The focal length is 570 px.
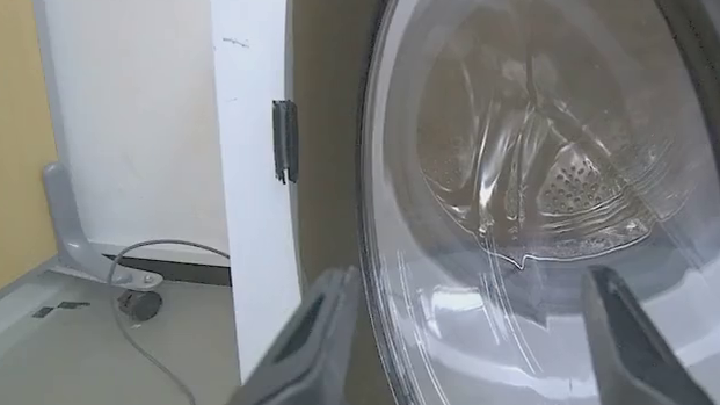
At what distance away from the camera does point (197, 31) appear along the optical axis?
104.3 centimetres

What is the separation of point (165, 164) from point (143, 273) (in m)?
0.209

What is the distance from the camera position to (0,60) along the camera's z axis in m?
1.013

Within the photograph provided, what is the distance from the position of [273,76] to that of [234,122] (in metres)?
0.051

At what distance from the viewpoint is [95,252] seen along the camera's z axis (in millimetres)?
1179

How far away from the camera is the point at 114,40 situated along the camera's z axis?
1.079 m

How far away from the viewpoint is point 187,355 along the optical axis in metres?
0.998

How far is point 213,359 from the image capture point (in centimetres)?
98.6

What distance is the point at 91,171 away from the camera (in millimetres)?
1182

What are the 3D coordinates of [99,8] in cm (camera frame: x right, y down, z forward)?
(-42.8, -32.0, 106.3)

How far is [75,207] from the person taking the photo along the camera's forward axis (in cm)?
120.9

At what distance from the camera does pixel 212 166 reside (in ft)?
3.697

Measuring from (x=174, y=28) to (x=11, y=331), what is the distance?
597 millimetres

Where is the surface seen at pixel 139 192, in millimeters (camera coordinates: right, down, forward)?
(-411, -16, 1180)

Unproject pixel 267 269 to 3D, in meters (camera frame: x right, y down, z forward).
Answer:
(-0.083, 0.062, 0.536)

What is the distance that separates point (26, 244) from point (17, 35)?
34.7 centimetres
